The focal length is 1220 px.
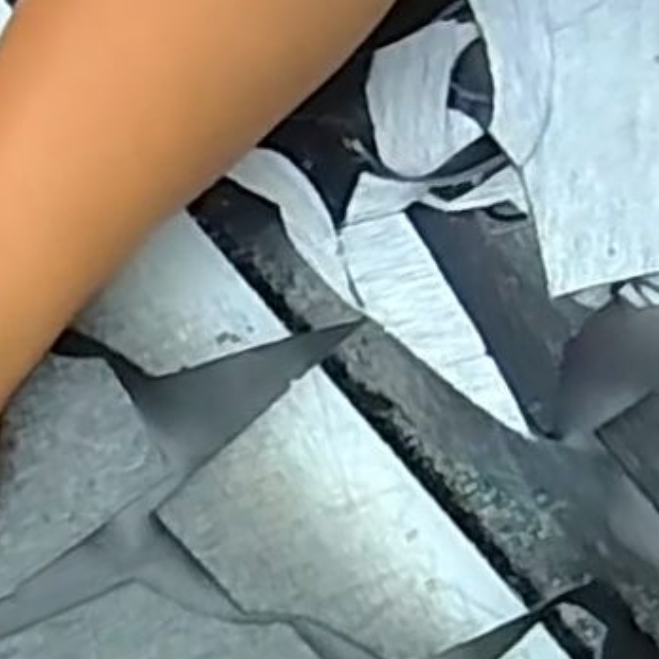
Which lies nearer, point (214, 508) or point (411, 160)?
point (214, 508)

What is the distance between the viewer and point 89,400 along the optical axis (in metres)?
0.395

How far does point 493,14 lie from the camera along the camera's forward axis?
400 mm

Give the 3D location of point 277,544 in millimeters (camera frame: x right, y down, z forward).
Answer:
(-16, 66, 382)

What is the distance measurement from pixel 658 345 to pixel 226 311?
0.469 feet

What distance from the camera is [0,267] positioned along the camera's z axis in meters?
0.346

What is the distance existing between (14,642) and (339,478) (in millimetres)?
111

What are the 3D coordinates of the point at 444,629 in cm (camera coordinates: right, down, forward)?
(3.5, 9.0, 37.1)

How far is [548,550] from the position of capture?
40.7 cm

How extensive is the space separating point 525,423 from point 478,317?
0.042 m

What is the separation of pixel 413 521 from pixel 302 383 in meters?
0.056

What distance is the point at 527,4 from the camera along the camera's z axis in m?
0.399

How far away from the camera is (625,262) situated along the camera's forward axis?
1.280 ft

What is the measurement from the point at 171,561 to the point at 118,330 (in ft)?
0.250

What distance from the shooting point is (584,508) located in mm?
407

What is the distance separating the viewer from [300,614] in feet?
1.236

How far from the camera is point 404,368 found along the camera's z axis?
1.379 ft

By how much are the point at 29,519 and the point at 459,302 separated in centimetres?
15.8

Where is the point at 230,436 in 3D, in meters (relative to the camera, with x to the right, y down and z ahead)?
(-0.031, 0.034, 0.389)
